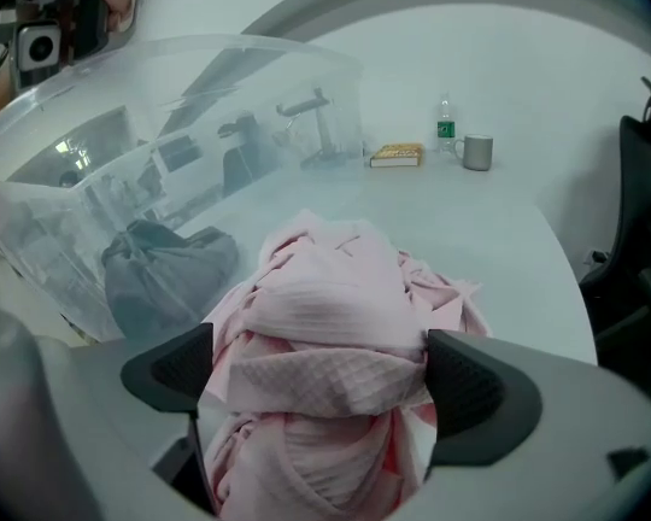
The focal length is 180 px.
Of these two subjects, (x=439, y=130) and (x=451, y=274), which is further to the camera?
(x=439, y=130)

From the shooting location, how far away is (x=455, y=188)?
34.7cm

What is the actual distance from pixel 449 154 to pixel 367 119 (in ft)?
1.225

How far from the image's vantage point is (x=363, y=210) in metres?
0.363

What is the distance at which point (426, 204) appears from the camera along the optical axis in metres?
0.325

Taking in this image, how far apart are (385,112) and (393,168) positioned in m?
0.319

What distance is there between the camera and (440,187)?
0.364m

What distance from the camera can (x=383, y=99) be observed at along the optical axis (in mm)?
559

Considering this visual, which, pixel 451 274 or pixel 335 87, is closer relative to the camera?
pixel 451 274

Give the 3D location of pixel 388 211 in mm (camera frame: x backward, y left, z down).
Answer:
(-335, -123, -93)

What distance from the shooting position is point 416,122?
56.7 centimetres

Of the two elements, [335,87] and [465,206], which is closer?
[465,206]

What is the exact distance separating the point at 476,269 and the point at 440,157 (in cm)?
54.4

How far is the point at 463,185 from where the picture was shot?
0.352 meters

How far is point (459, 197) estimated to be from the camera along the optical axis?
0.317 meters

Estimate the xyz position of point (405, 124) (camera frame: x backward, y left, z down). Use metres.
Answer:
(-0.594, -0.334, -0.540)

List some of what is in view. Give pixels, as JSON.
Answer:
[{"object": "basket", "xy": [116, 99]}]

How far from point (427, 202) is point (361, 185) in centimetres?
19.9
